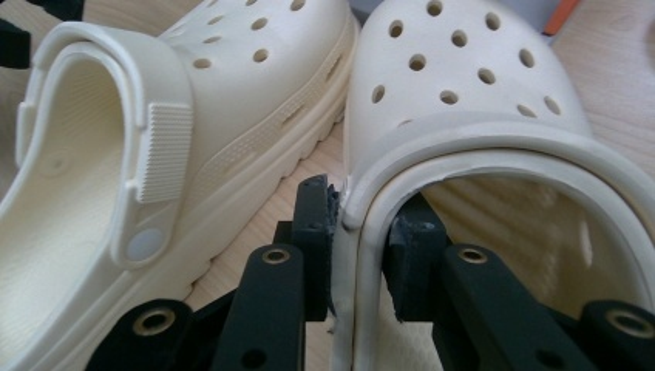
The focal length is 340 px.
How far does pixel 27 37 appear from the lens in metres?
0.160

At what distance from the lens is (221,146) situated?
0.149m

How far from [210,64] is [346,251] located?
0.105m

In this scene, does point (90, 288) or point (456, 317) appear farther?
point (90, 288)

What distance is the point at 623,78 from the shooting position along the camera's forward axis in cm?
18.4

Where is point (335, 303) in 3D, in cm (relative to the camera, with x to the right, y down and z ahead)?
(0.2, 3.0, 8.5)

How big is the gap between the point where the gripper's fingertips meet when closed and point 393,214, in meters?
0.031

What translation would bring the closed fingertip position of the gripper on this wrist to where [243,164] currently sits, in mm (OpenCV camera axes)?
(-50, -17, 54)

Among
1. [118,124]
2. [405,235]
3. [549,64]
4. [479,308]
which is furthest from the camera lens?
[118,124]

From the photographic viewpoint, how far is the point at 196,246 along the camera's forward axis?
165 mm

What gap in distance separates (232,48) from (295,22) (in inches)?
1.33

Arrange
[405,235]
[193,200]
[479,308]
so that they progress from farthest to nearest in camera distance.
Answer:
1. [193,200]
2. [405,235]
3. [479,308]

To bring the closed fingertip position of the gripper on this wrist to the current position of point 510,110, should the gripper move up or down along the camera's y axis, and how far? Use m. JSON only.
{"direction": "up", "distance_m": 0.028}

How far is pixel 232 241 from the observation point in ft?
0.618

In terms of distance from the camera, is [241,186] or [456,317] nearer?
[456,317]

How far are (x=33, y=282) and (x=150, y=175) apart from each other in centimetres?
10.3

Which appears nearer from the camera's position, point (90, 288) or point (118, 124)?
point (90, 288)

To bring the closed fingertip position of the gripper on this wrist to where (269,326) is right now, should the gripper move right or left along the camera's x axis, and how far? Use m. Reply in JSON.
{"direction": "left", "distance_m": 0.018}

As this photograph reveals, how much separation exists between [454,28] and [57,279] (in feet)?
0.693

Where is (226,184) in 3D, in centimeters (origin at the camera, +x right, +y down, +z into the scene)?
(-4.9, 0.0, 16.4)

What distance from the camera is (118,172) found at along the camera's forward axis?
17.9 cm

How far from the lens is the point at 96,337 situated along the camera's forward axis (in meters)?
0.142

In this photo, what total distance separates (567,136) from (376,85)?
0.064m

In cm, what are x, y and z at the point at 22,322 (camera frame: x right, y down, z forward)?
(-14.1, 6.4, 15.5)

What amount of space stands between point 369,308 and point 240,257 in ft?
0.375

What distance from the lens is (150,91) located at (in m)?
0.114

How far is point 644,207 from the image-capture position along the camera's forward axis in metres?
0.078
